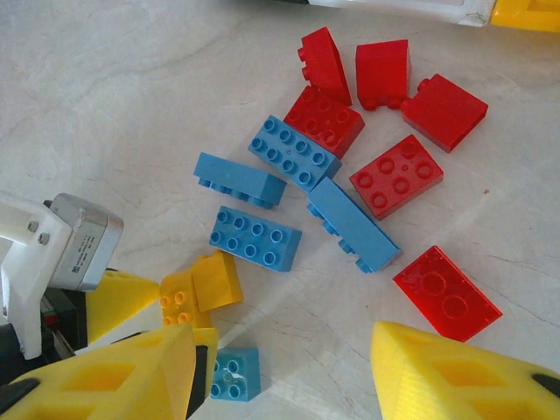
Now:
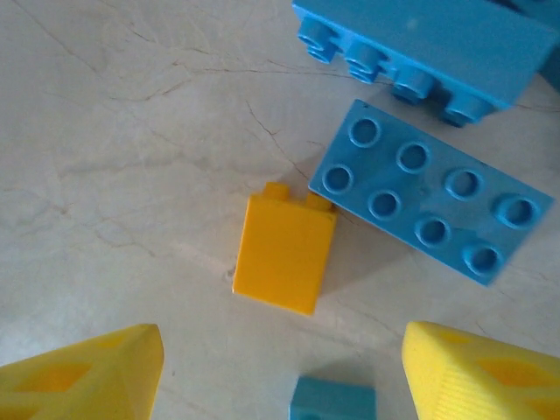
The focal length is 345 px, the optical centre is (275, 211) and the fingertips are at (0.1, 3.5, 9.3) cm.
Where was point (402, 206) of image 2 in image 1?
[238, 243]
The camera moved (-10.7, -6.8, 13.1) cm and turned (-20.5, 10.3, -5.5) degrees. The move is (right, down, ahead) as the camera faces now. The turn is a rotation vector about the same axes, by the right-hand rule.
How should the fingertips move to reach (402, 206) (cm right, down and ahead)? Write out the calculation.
Match in image 1: (238, 243)
Lens distortion: small
Corrected for the turn = (238, 243) rotated by (20.5, -10.3, 5.5) degrees = (173, 109)
Parallax in x = 173 - 402 = -229 px
Pixels from centre = 173 - 275 = -102 px
Depth = (focal length · move right - pixels from centre · move ahead) / parallax = (345 · (-10.7) - (-102) · 13.1) / (-229) = (-3691.5 - (-1336.2)) / (-229) = -2355.3 / (-229) = 10.3 cm
Right of the camera = (x - centre x) · depth / focal length = (402 - 275) · 10.3 / 345 = 3.8 cm
Down from the camera = (y - centre y) · depth / focal length = (206 - 211) · 10.3 / 345 = -0.1 cm
From the fingertips = (right, down, depth) - fingertips = (3.8, -0.1, 10.3) - (0.1, 3.5, 9.3) = (3.7, -3.6, 1.0) cm
If I closed now, would that point be between the fingertips? no
